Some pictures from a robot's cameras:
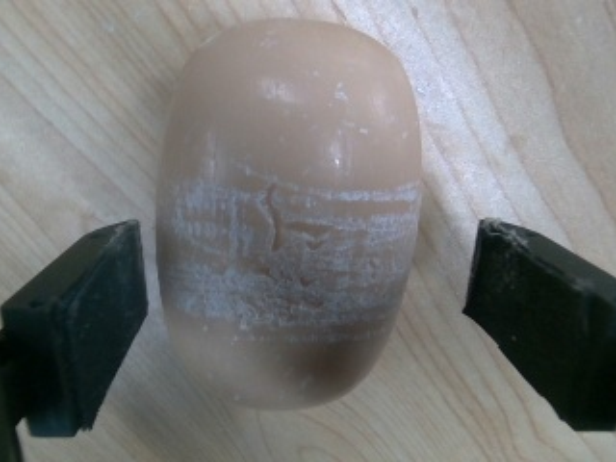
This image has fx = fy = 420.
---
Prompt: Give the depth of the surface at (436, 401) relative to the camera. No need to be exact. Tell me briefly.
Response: Approximately 5 inches.

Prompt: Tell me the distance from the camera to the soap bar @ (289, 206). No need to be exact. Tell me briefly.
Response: It's 3 inches away.

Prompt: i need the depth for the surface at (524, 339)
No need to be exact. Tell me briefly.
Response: Around 3 inches.

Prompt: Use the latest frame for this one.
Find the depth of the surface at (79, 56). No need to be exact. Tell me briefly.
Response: That's 4 inches.

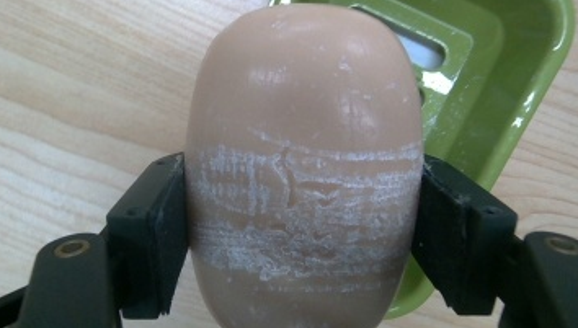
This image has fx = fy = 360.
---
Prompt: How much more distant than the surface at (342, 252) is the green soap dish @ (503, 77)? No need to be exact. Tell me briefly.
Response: My estimate is 2 inches.

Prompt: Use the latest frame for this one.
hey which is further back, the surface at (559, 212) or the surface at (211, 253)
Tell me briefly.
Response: The surface at (559, 212) is farther.

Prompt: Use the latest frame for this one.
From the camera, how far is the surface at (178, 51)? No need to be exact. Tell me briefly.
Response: Roughly 5 inches.

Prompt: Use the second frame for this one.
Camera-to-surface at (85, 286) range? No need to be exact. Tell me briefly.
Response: Estimated at 2 inches.

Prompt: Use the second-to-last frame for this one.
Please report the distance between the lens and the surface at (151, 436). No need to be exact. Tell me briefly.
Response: It's roughly 5 inches from the lens.

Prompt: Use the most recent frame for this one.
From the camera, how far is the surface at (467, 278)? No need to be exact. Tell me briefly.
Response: The depth is 3 inches.

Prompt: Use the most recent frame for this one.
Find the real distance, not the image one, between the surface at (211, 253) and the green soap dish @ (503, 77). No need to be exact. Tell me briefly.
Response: Somewhere around 4 inches.

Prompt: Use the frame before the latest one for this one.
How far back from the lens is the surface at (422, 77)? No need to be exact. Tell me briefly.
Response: Close to 4 inches.

